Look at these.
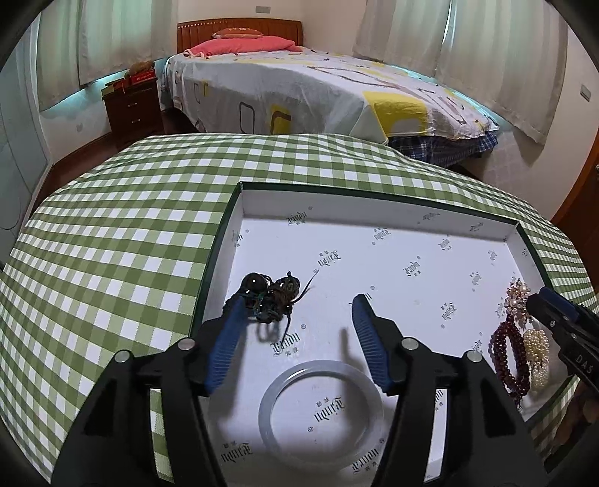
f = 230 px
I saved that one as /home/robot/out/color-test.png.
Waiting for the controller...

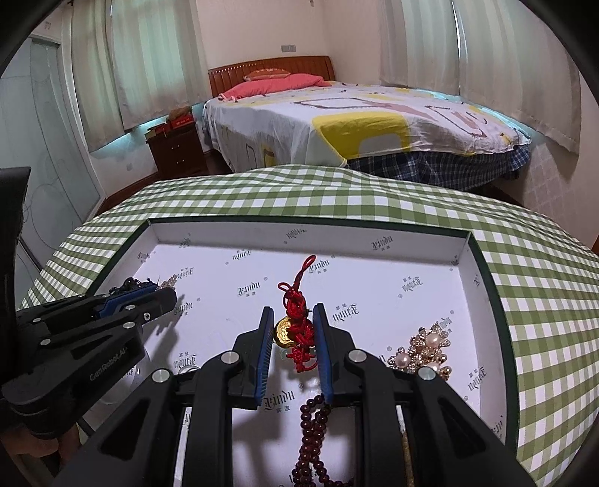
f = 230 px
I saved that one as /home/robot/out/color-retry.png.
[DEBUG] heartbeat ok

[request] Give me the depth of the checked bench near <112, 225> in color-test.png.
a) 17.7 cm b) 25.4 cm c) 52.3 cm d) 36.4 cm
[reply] a)
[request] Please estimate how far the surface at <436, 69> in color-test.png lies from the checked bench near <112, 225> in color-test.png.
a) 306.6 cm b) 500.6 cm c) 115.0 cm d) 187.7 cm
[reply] d)
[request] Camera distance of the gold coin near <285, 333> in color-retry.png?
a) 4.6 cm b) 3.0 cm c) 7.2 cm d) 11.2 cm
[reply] d)
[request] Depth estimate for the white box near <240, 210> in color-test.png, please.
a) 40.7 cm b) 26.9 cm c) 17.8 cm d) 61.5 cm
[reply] c)
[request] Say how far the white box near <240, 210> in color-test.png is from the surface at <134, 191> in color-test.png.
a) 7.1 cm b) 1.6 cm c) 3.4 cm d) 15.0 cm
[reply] d)
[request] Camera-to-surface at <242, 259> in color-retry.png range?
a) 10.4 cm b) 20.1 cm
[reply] b)
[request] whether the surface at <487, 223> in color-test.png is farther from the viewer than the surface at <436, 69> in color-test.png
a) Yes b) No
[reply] b)
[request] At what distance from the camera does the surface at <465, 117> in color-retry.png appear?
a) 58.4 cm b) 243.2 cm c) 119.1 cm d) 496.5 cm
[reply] a)
